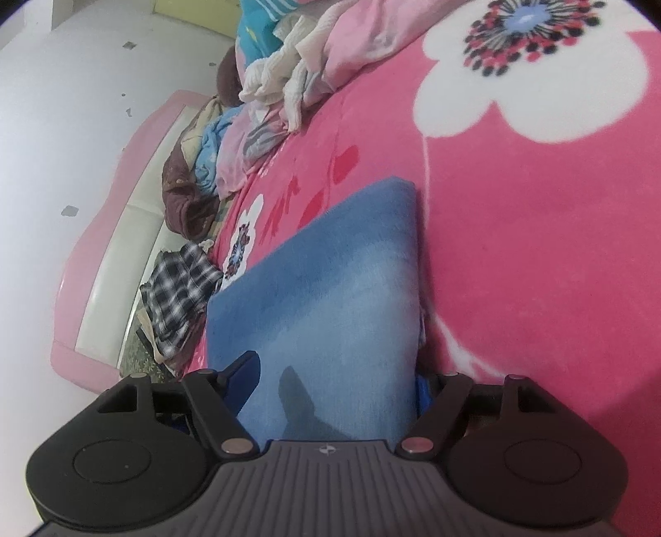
- lens-to-pixel (308, 522) distance: 3.7 cm
- distant one of pixel (457, 301), pixel (342, 153): pixel (342, 153)
- depth of pixel (550, 323): 8.7 cm
- distance from pixel (550, 323) to pixel (457, 301): 4.8 cm
